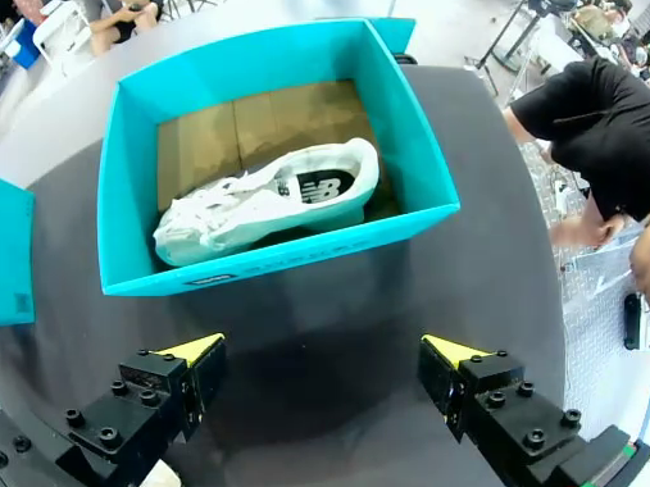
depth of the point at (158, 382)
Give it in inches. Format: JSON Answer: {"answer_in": 2.4}
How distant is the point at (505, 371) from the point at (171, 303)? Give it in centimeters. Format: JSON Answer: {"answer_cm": 39.6}
